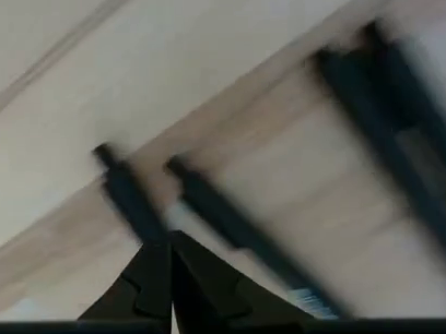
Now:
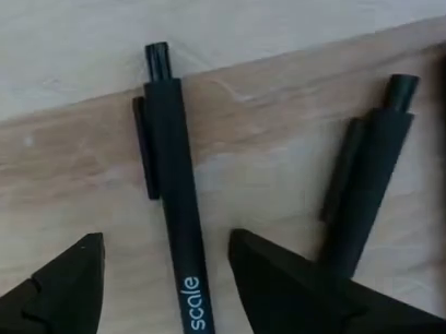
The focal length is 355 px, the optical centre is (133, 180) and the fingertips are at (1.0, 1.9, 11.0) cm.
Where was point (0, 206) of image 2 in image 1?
[51, 281]
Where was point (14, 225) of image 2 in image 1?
[62, 291]
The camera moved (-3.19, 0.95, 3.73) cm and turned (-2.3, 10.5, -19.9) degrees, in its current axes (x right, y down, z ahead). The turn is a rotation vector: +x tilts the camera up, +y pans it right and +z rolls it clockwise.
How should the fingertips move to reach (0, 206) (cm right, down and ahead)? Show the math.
In image 1: (51, 281)
Lens distortion: small
Corrected for the turn = (51, 281) rotated by (2.3, -10.5, 19.9) degrees = (-49, 225)
Shift in x = -49 - 0 = -49 px
Pixels from centre = -49 - 133 = -182 px
Depth = (focal length * move right - pixels from centre * move ahead) / shift = (355 * (-3.19) - (-182) * 3.73) / (-49) = (-1132.45 - (-678.86)) / (-49) = -453.59 / (-49) = 9.3 cm
Right of the camera = (x - centre x) * depth / focal length = (0 - 133) * 9.3 / 355 = -3.5 cm
Down from the camera = (y - centre y) * depth / focal length = (206 - 180) * 9.3 / 355 = 0.7 cm
Offset = (right, down, depth) - fingertips = (-3.5, 0.7, 9.3) - (1.0, 1.9, 11.0) = (-4.5, -1.2, -1.7) cm
Between the fingers? maybe
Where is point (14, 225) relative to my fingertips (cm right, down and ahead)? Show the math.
In image 1: (62, 291)
Lens distortion: small
Corrected for the turn = (62, 291) rotated by (2.3, -10.5, 19.9) degrees = (-41, 239)
Shift in x = -41 - 14 = -55 px
Pixels from centre = -41 - 133 = -174 px
Depth = (focal length * move right - pixels from centre * move ahead) / shift = (355 * (-3.19) - (-174) * 3.73) / (-55) = (-1132.45 - (-649.02)) / (-55) = -483.43 / (-55) = 8.8 cm
Right of the camera = (x - centre x) * depth / focal length = (14 - 133) * 8.8 / 355 = -2.9 cm
Down from the camera = (y - centre y) * depth / focal length = (225 - 180) * 8.8 / 355 = 1.1 cm
Offset = (right, down, depth) - fingertips = (-2.9, 1.1, 8.8) - (1.0, 1.9, 11.0) = (-3.9, -0.8, -2.2) cm
Between the fingers? maybe
